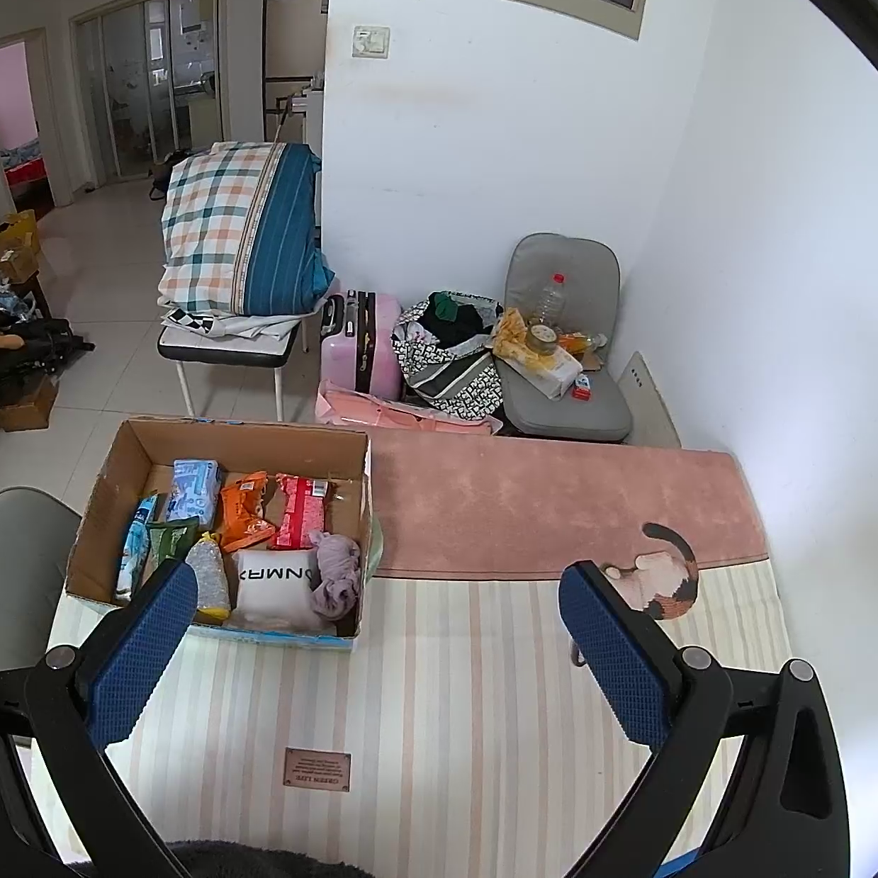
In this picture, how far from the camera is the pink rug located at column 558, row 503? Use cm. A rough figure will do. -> 59
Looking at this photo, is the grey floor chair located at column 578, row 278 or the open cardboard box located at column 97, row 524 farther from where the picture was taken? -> grey floor chair
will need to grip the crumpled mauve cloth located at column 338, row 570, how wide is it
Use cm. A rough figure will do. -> 4
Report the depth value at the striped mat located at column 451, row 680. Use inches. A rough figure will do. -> 17
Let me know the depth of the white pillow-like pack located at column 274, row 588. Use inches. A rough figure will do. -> 17
